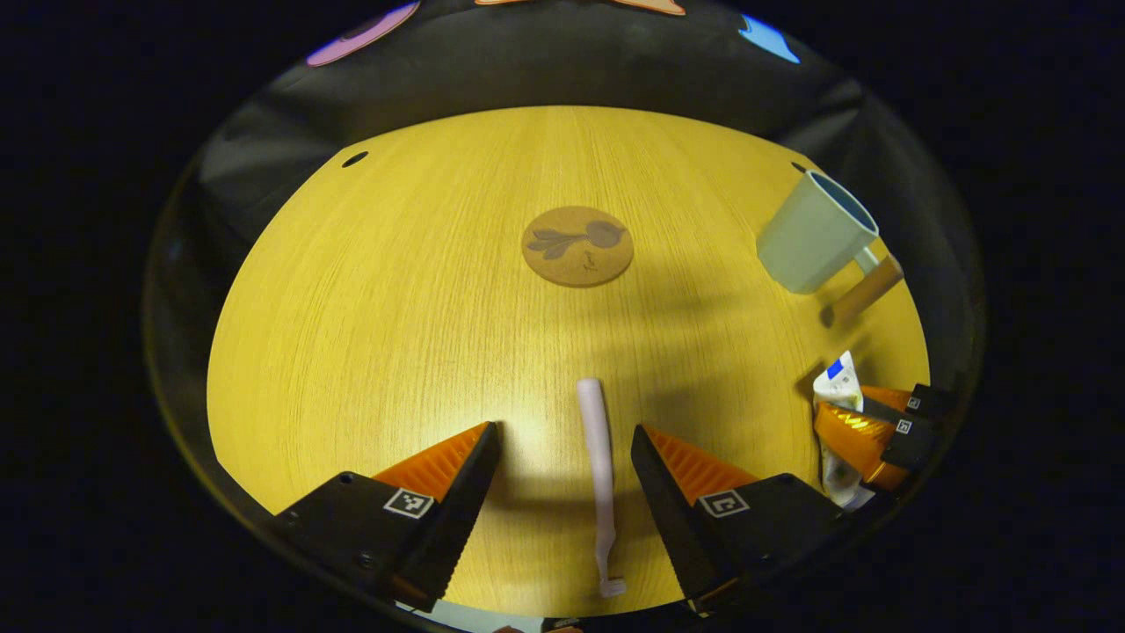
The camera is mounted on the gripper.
Side to side, the width of the round cork coaster at (576, 244) is about 84 mm.
As the crow flies, the round cork coaster at (576, 244) to the toothbrush at (591, 403) is 126 mm.
Relative to the camera, the round cork coaster at (576, 244) sits at a depth of 199 mm.
